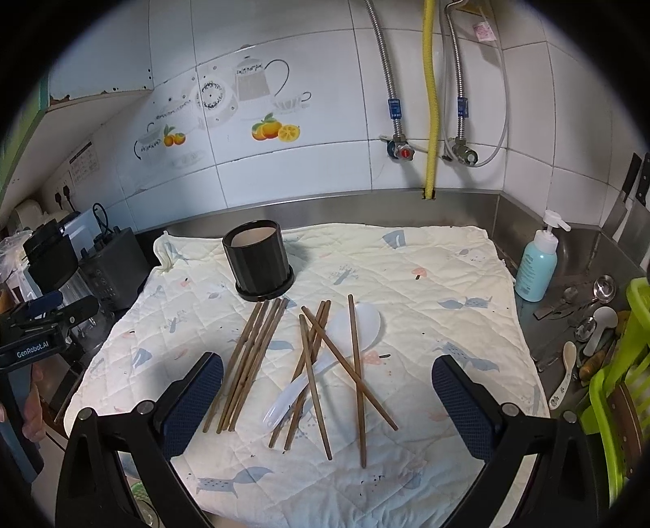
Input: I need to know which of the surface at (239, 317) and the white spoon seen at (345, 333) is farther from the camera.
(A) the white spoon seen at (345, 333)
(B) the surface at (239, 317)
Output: B
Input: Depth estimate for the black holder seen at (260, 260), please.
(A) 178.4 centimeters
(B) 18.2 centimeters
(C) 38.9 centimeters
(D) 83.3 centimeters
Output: C
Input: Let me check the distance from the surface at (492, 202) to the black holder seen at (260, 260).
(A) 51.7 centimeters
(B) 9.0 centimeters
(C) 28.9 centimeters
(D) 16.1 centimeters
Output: A
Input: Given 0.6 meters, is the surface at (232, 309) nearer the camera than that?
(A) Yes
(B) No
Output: A
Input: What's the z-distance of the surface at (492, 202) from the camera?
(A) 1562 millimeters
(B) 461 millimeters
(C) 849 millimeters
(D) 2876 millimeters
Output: B
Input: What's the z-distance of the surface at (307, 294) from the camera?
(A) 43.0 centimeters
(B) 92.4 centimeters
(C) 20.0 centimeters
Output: A
